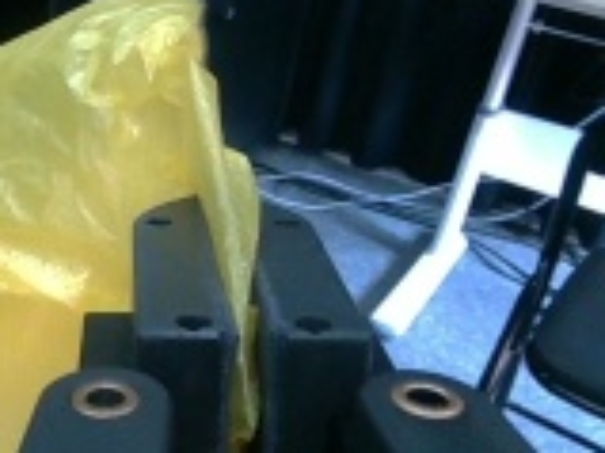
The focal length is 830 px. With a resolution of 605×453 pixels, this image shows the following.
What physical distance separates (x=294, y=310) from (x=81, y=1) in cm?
161.0

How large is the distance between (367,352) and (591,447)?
1347 millimetres

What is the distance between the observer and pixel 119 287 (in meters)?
0.124

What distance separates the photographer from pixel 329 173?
2326 mm

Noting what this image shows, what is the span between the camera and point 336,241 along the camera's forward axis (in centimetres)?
203.0

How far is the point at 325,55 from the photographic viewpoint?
7.486 ft

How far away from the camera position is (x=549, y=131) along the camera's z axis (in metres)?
1.835

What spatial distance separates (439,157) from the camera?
229.7 cm

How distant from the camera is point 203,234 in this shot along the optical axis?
0.327 ft

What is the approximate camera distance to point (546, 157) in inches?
72.22

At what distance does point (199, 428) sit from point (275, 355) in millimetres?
10

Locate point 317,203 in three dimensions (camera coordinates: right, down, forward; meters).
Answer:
(0.029, -0.059, 2.178)

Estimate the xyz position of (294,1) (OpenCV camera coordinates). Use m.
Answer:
(-0.027, -0.567, 2.131)

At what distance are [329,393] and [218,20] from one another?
1699mm

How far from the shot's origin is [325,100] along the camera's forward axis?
233.5cm

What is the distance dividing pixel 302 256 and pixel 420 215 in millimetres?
2126

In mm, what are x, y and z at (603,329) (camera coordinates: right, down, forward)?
(348, 123, 1075)
